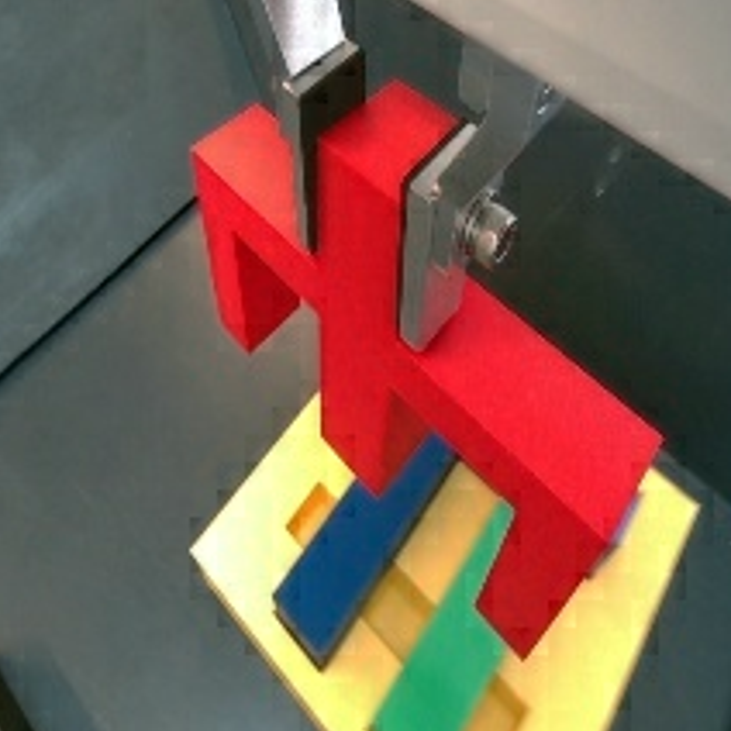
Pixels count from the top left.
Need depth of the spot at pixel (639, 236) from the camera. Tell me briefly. That's 379 mm.
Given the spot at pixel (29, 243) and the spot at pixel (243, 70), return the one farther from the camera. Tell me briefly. The spot at pixel (243, 70) sits farther back.
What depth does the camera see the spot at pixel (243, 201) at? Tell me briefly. That's 171 mm.
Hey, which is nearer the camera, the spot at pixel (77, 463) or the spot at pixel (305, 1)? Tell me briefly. The spot at pixel (305, 1) is in front.
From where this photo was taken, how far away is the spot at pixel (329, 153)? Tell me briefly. Around 132 mm.
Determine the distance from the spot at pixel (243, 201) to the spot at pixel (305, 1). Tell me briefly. They're about 60 mm apart.
